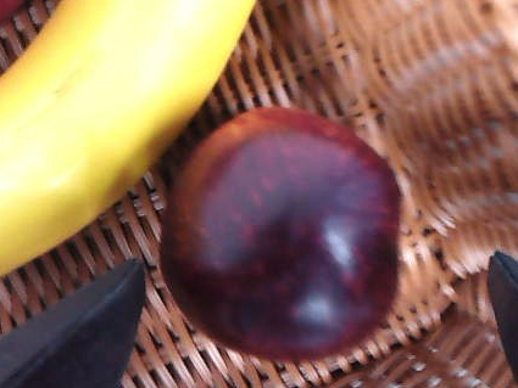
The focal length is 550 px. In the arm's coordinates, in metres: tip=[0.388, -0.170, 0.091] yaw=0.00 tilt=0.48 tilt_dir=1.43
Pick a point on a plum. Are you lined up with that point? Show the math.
Plum: pixel (283, 230)
Going straight down, the gripper lands at: (323, 270)
Error right in the picture ~ -0.008 m
Error up in the picture ~ 0.009 m
Picture right, in the arm's axes = (cos(yaw), sin(yaw)) = (cos(0.00), sin(0.00)) = (1.000, 0.000)
Picture up, in the arm's axes = (-sin(yaw), cos(yaw)) = (0.000, 1.000)
Move = error right * picture right + error up * picture up = -0.008 * (1.000, 0.000) + 0.009 * (0.000, 1.000) = (-0.008, 0.009) m
Target = tip + move = (0.388, -0.170) + (-0.008, 0.009) = (0.380, -0.161) m
Length of the move = sqrt((-0.008)**2 + 0.009**2) = 0.012 m
Lined up (within 0.02 m)? 0.012 < 0.02, so yes
